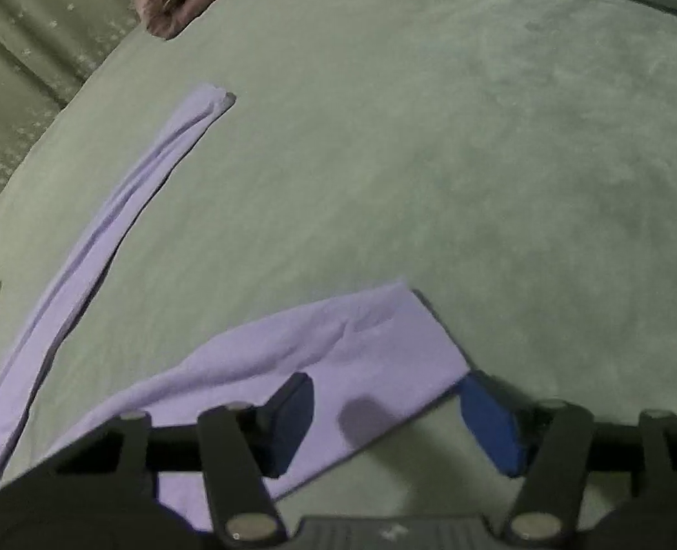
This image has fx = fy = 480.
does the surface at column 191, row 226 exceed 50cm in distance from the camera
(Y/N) N.
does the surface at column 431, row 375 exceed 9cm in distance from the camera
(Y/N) Y.
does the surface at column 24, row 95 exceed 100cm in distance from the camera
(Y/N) Y.
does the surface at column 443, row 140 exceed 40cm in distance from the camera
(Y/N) N.
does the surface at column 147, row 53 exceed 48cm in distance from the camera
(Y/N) Y.
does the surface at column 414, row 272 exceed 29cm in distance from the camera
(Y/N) N.
